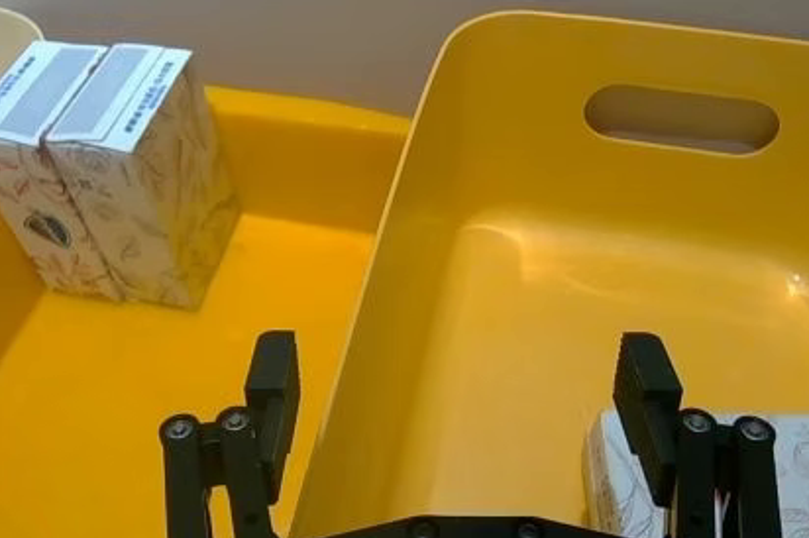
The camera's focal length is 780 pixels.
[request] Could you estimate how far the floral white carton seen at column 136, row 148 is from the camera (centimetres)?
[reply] About 27.4 centimetres
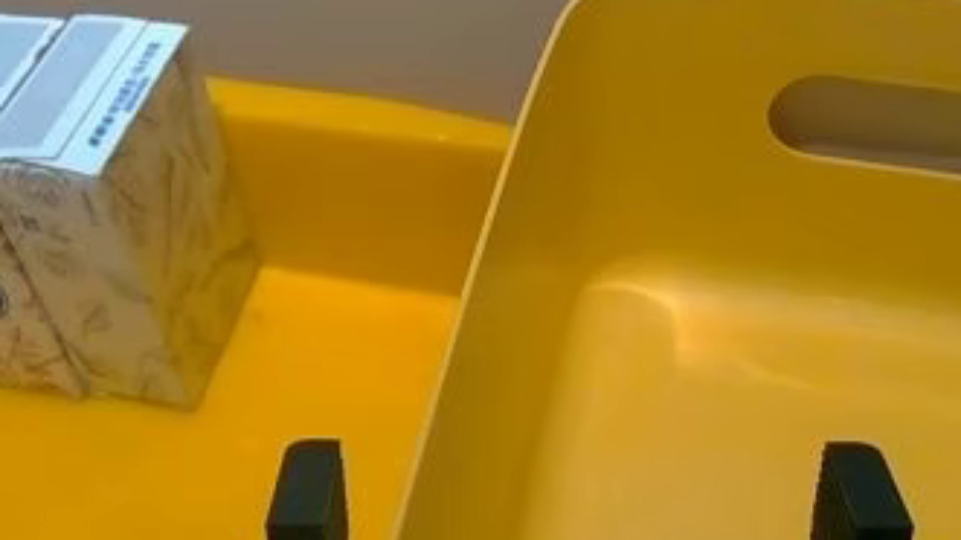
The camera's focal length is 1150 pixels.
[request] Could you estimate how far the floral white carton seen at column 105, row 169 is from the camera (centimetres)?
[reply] About 27.4 centimetres
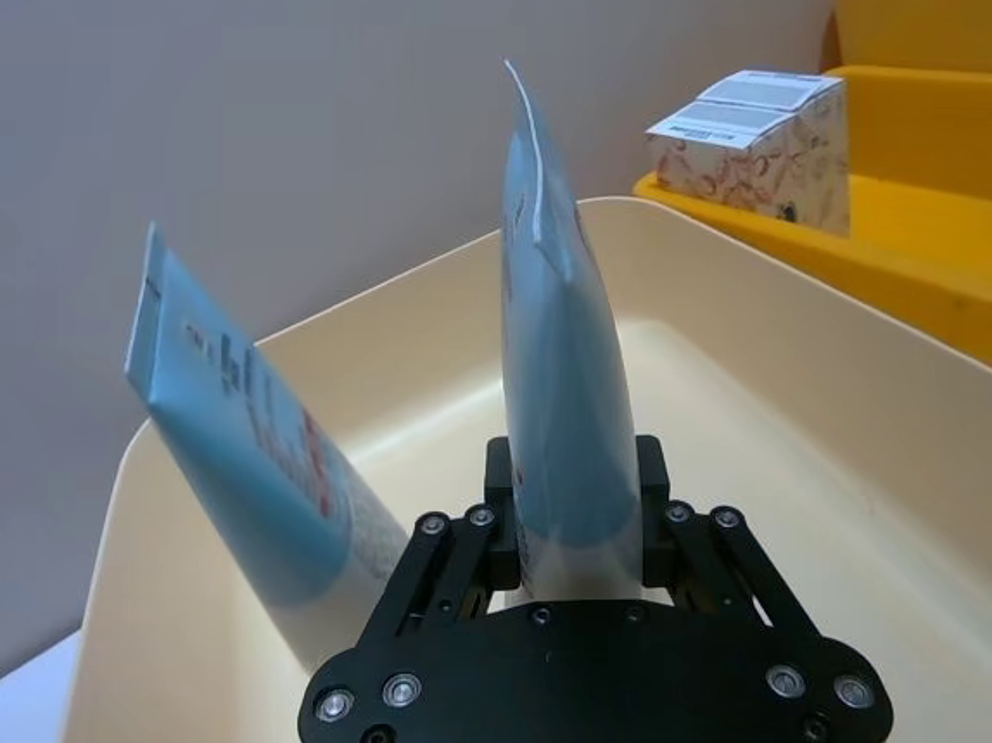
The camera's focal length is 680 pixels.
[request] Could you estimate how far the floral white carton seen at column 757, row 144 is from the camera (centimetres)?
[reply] About 28.5 centimetres
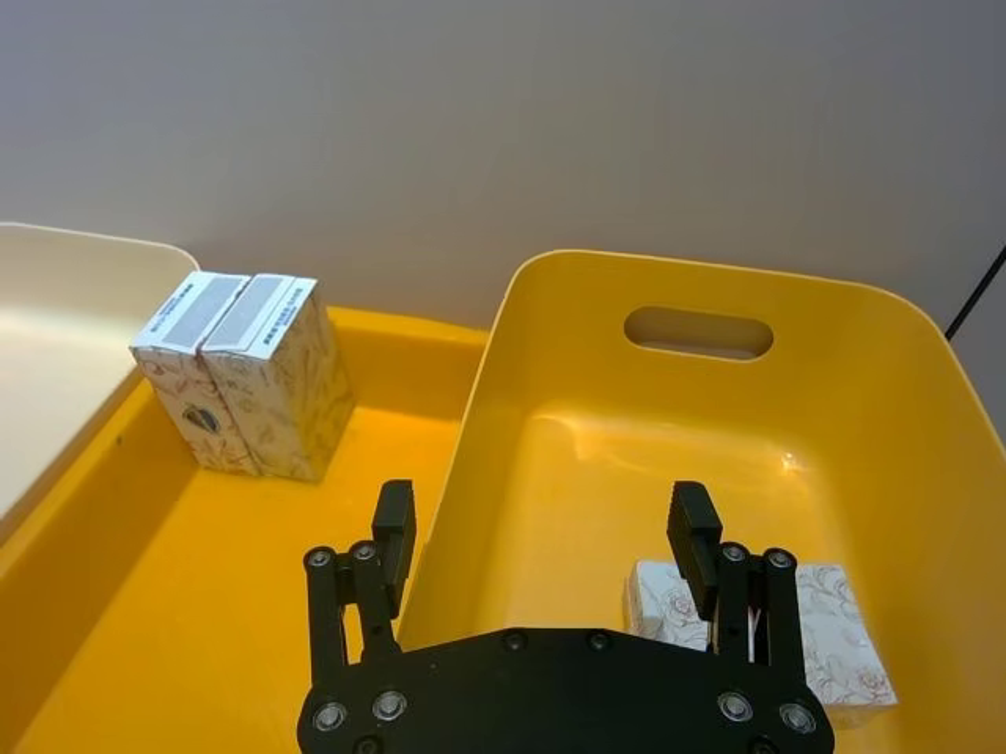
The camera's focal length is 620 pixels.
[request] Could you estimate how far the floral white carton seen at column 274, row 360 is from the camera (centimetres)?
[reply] About 28.1 centimetres
